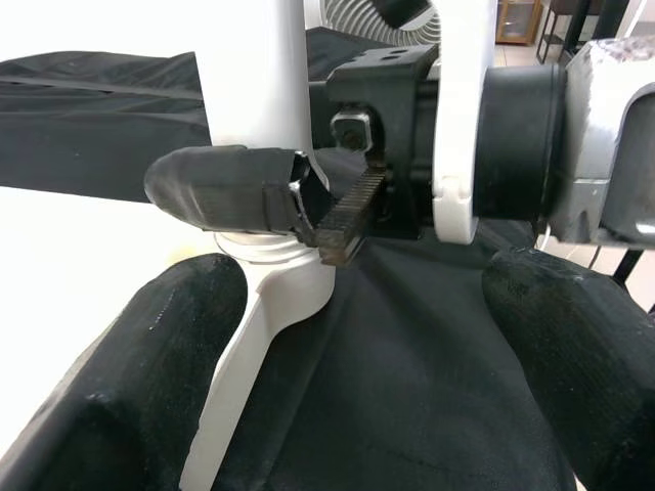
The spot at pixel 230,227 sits 122 millimetres from the camera.
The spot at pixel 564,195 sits 97 millimetres from the camera.
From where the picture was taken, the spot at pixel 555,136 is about 95 millimetres away.
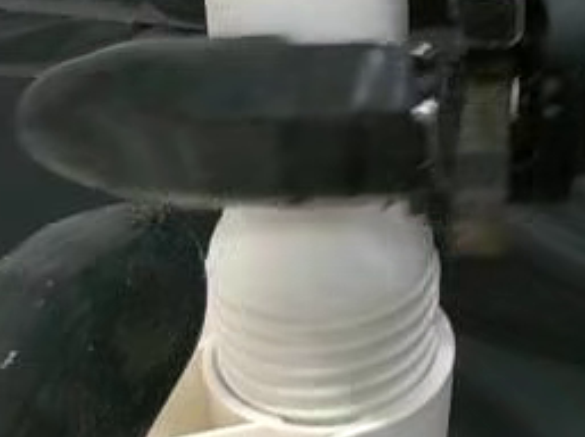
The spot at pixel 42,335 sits 71 millimetres from the camera.
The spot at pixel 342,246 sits 169 millimetres from the camera.
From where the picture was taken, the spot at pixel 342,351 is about 185 millimetres away.
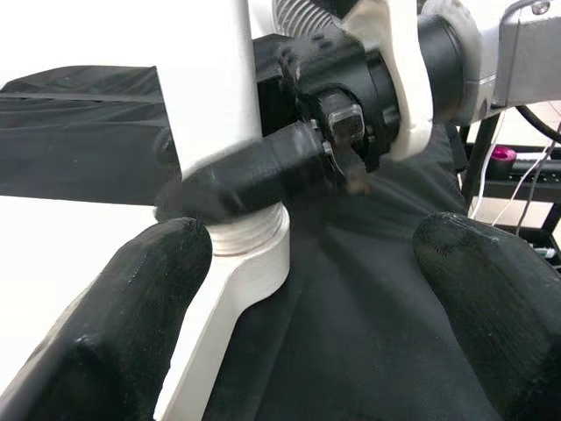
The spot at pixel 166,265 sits 74 millimetres from the camera.
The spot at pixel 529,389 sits 61 millimetres from the camera.
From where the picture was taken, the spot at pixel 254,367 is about 178 millimetres away.
